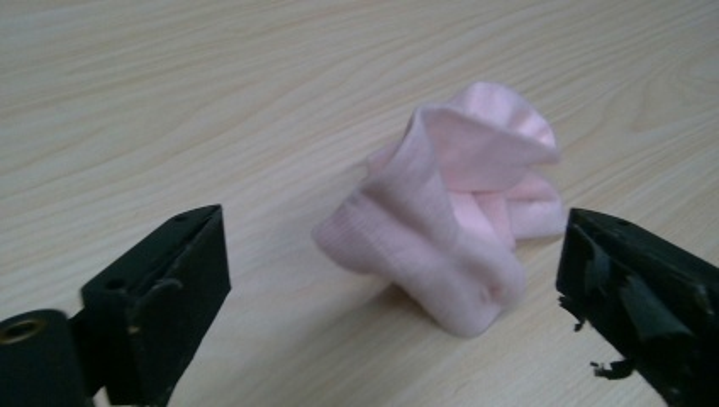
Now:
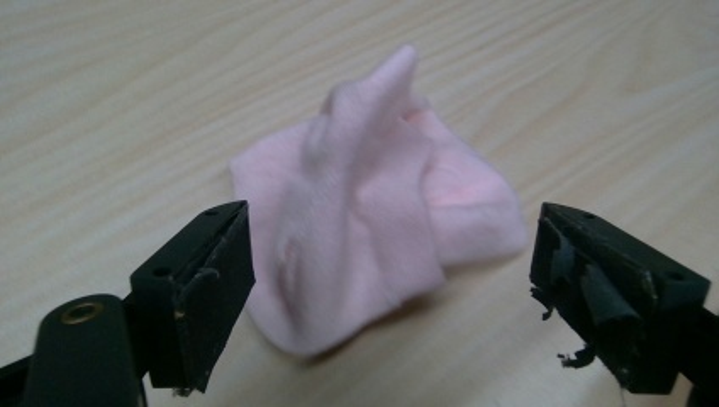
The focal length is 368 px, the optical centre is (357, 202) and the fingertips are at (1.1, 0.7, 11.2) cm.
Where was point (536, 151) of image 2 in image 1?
[569, 167]
